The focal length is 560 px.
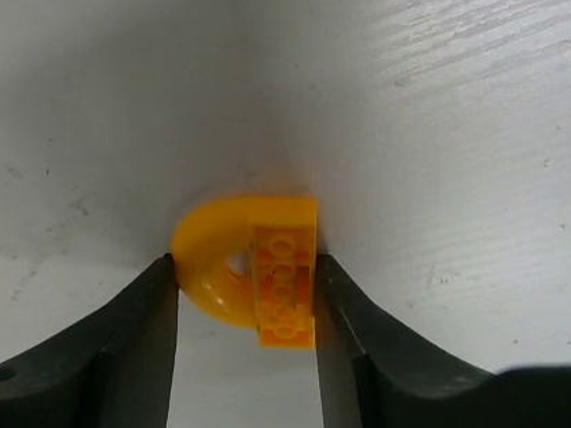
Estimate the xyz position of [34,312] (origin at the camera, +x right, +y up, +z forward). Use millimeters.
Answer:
(-76, -30, 166)

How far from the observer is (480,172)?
133 mm

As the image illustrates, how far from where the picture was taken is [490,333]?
0.174 meters

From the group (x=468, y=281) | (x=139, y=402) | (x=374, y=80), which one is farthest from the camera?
(x=468, y=281)

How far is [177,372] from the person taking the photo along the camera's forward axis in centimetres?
18.7

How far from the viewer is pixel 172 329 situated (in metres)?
0.135

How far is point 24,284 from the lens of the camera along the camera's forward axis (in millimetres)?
158

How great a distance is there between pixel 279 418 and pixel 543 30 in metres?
0.158

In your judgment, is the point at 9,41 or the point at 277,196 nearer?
the point at 9,41

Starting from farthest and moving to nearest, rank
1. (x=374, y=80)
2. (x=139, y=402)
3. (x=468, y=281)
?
(x=468, y=281) → (x=374, y=80) → (x=139, y=402)

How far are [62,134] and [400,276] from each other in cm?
9.6

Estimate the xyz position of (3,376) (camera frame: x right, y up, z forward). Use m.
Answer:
(-0.037, -0.022, 0.072)

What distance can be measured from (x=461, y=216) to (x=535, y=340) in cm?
6.2

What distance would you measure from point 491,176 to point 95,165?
95mm

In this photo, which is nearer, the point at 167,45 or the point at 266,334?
the point at 167,45

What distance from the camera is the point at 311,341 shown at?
0.525 feet

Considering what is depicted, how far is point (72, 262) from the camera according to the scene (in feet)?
0.498

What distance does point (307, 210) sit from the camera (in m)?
0.133

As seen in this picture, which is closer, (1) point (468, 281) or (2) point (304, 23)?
(2) point (304, 23)

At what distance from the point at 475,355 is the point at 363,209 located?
2.97 inches

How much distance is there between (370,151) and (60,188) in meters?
0.076

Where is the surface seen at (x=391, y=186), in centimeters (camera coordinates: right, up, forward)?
(2.6, 0.7, 13.5)

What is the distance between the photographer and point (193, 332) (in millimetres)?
173
